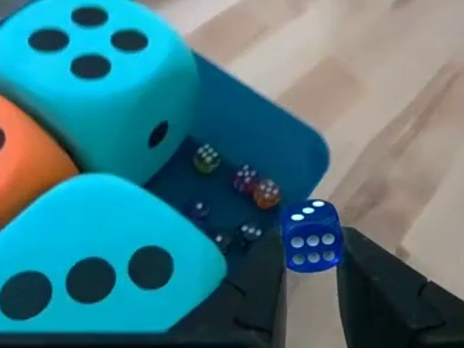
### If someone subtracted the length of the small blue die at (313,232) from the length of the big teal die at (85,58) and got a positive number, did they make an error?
no

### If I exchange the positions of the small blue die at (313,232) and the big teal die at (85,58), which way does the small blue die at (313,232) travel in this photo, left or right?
left

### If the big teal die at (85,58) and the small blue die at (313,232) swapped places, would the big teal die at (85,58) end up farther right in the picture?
yes

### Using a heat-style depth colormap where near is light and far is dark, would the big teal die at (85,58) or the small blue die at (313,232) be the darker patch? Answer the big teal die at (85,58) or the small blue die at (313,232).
the big teal die

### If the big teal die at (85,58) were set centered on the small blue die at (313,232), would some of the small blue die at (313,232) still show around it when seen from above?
no

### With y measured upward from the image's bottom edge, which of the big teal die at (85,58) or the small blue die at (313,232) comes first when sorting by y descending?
the big teal die

